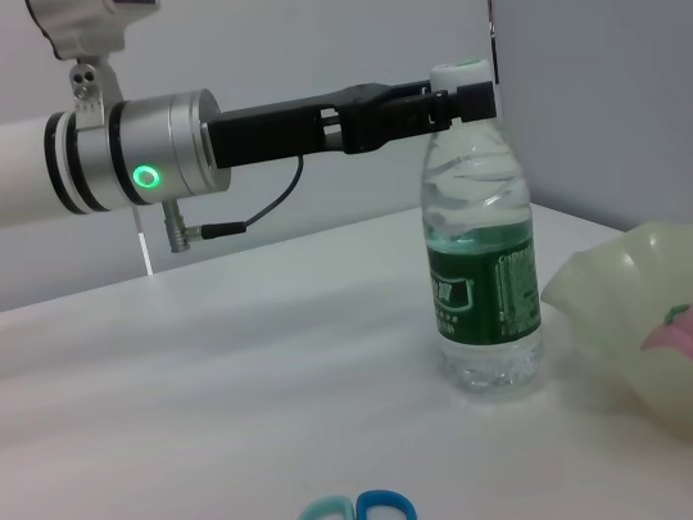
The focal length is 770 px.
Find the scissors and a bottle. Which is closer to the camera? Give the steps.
Scissors: pixel (380, 500), depth ≈ 35.3 cm
Bottle: pixel (476, 212), depth ≈ 40.7 cm
Comparison: 35.3 < 40.7
Closer: scissors
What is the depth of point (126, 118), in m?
0.41
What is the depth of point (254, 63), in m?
0.76
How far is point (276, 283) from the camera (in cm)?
66.3
